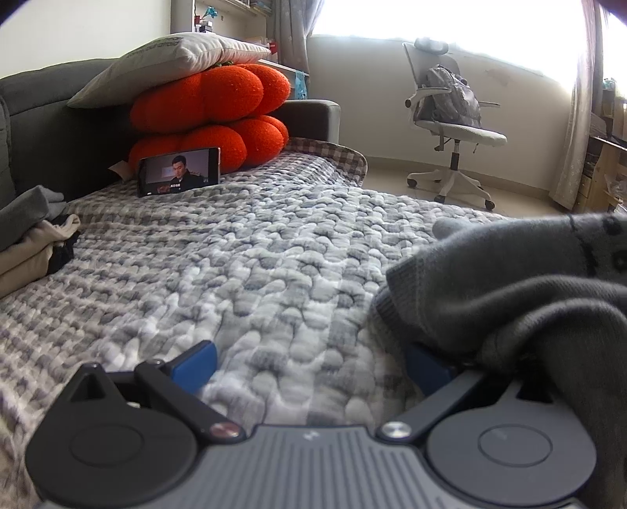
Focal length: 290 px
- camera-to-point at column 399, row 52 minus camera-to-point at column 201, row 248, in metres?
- 1.334 m.
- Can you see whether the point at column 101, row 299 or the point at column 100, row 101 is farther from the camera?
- The point at column 100, row 101.
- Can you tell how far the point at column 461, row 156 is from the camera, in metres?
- 1.882 m.
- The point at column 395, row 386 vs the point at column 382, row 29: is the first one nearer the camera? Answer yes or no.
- Yes.
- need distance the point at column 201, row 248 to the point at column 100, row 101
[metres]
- 0.560 m.
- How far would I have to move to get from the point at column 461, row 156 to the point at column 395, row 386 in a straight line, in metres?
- 2.282 m.
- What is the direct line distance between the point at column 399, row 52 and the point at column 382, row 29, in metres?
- 0.228 m.
